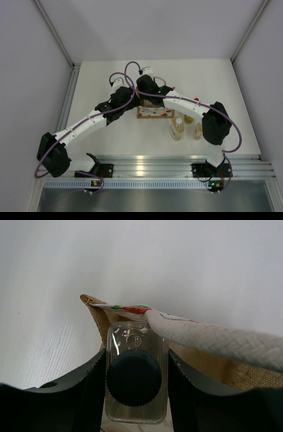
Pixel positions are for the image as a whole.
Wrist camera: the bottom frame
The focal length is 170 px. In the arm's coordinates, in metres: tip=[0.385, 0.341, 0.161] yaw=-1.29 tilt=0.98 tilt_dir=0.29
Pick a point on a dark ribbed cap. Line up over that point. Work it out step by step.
Dark ribbed cap: at (134, 378)
Going straight down, the gripper lands at: (137, 351)
Error right in the picture ≈ -0.001 m
Error up in the picture ≈ -0.014 m
Picture right, in the arm's axes = (cos(yaw), sin(yaw)) = (cos(-1.29), sin(-1.29)) = (0.277, -0.961)
Picture up, in the arm's axes = (-sin(yaw), cos(yaw)) = (0.961, 0.277)
Move = error right × picture right + error up × picture up = -0.001 × (0.277, -0.961) + (-0.014) × (0.961, 0.277) = (-0.014, -0.003) m
New position = tip + move = (0.385, 0.341) + (-0.014, -0.003) = (0.371, 0.338) m
Length of the move = √((-0.014)² + (-0.003)²) = 0.014 m
Lined up already (within 0.02 m)? 0.014 < 0.02, so yes
